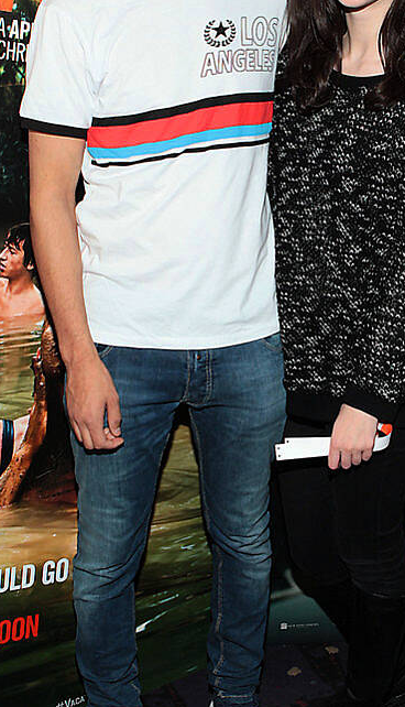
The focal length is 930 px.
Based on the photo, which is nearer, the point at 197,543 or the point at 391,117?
the point at 391,117

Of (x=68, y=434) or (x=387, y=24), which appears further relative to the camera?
(x=68, y=434)

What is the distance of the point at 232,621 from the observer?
6.35ft

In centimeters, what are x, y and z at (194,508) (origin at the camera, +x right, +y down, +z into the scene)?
(-2, 36, 219)

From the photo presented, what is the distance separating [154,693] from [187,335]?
1031 millimetres

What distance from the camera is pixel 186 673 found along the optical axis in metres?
2.31

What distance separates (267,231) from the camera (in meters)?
1.77

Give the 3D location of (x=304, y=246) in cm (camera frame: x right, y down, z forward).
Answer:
(19, -20, 171)

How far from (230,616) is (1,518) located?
51 centimetres

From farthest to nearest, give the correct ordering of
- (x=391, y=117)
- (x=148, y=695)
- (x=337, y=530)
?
(x=148, y=695)
(x=337, y=530)
(x=391, y=117)

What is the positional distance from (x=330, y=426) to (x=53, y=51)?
852mm

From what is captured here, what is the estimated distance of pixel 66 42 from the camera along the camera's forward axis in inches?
61.1

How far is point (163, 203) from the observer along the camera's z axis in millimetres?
1633

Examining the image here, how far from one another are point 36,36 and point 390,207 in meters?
0.67

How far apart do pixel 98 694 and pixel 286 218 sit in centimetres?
98

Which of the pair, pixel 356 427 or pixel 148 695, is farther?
pixel 148 695

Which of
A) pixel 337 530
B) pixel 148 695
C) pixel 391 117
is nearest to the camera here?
pixel 391 117

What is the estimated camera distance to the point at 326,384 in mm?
1755

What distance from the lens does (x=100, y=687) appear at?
6.04 feet

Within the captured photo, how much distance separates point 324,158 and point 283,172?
0.10 metres

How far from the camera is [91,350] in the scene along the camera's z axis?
1656 millimetres

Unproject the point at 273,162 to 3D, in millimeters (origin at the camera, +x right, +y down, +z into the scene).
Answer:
(134, -362, 1746)

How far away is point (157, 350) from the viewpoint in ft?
5.55
